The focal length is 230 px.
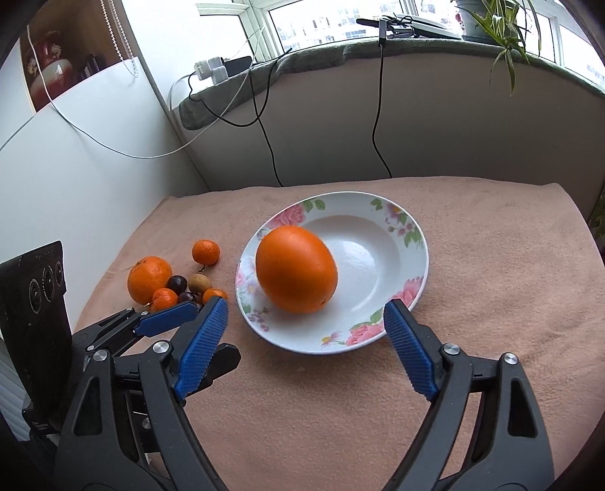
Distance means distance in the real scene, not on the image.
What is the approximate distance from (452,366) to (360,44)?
0.431m

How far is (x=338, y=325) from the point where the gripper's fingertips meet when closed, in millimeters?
63

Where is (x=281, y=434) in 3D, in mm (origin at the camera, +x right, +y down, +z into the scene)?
(-17, 150, 131)

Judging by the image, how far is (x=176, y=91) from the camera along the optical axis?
1.535 ft

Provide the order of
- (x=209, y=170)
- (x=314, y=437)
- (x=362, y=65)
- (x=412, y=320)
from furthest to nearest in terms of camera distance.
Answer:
(x=209, y=170)
(x=362, y=65)
(x=314, y=437)
(x=412, y=320)

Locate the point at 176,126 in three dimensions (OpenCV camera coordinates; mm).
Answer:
(-343, -302, 504)

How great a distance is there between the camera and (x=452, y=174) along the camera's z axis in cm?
39.1

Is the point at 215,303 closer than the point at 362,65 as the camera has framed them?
Yes

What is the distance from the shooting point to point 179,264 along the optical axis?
0.314 meters

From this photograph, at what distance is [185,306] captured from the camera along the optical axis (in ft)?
0.565

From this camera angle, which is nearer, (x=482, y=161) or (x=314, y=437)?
(x=314, y=437)

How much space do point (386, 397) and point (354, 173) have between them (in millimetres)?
420

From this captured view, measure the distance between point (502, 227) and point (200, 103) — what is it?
1.980 ft

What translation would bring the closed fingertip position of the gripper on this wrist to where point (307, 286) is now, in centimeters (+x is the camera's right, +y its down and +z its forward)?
(0.2, -0.1, 4.2)

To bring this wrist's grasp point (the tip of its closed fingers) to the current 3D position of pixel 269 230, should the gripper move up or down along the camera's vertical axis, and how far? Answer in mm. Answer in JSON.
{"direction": "up", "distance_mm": 45}

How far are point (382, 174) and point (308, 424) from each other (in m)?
0.443

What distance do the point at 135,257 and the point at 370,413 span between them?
0.458 metres

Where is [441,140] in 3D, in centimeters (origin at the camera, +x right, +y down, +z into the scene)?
(25.9, -18.4, 35.2)

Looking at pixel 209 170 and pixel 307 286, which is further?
pixel 209 170

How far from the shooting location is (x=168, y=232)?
39.0cm

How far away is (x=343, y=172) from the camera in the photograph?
18.56 inches

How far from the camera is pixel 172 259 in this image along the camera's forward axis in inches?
12.88

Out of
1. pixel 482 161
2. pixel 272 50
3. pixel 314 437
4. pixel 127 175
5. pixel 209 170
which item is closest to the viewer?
pixel 314 437

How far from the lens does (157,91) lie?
16.76 inches

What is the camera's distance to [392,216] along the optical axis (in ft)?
0.723

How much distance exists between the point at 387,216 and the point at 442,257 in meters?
0.071

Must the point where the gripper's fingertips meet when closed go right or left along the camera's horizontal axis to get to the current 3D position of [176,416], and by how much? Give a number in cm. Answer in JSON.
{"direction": "left", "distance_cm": 3.5}
